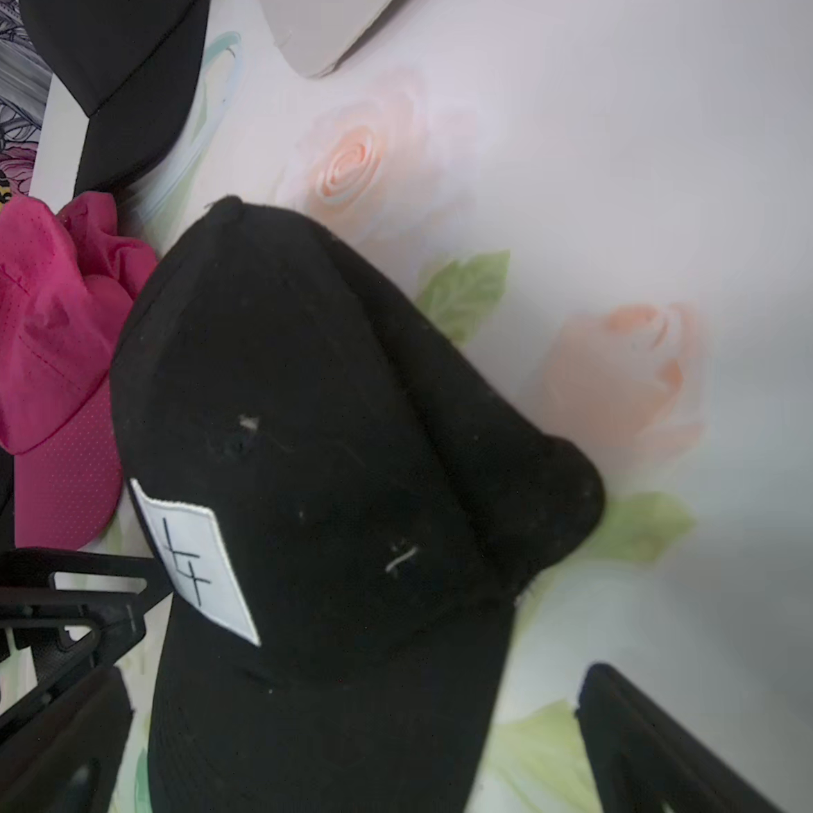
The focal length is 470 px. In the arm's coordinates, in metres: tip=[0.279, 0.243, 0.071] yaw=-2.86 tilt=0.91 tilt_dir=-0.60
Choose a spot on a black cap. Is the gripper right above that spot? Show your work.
Black cap: pixel (354, 502)
Going straight down, the gripper lands at: (472, 633)
Gap right in the picture ≈ -0.017 m
Gap up in the picture ≈ 0.034 m
Picture right, in the arm's axes = (cos(yaw), sin(yaw)) = (cos(-2.86), sin(-2.86)) = (-0.961, -0.278)
Picture up, in the arm's axes = (-sin(yaw), cos(yaw)) = (0.278, -0.961)
Move = gap right × picture right + gap up × picture up = -0.017 × (-0.961, -0.278) + 0.034 × (0.278, -0.961) = (0.026, -0.028) m
New position = tip + move = (0.279, 0.243) + (0.026, -0.028) = (0.305, 0.215) m
Length of the move = √(0.026² + (-0.028)²) = 0.038 m
Lined up (within 0.02 m)? 0.038 ≥ 0.02, so no
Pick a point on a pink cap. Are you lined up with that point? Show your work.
Pink cap: pixel (39, 305)
Going straight down, the gripper lands at: (472, 633)
Gap right in the picture ≈ -0.240 m
Gap up in the picture ≈ 0.141 m
Picture right, in the arm's axes = (cos(yaw), sin(yaw)) = (cos(-2.86), sin(-2.86)) = (-0.961, -0.278)
Picture up, in the arm's axes = (-sin(yaw), cos(yaw)) = (0.278, -0.961)
Move = gap right × picture right + gap up × picture up = -0.240 × (-0.961, -0.278) + 0.141 × (0.278, -0.961) = (0.270, -0.069) m
New position = tip + move = (0.279, 0.243) + (0.270, -0.069) = (0.549, 0.174) m
Length of the move = √(0.270² + (-0.069)²) = 0.279 m
Lined up (within 0.02 m)? 0.279 ≥ 0.02, so no
